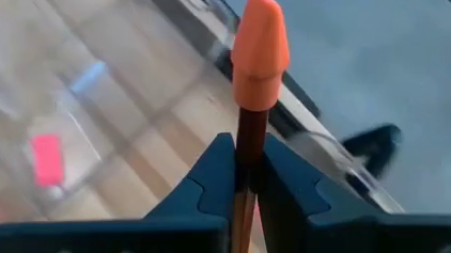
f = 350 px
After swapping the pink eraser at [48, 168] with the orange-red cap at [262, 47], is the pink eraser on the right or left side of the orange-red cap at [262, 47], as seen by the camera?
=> Right
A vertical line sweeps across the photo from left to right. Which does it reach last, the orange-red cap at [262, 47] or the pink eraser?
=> The orange-red cap
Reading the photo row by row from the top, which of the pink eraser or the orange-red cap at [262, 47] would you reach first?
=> The orange-red cap
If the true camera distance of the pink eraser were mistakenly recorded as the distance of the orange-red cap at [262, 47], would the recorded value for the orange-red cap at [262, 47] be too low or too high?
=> Too high
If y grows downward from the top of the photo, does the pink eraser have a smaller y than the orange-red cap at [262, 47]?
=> No
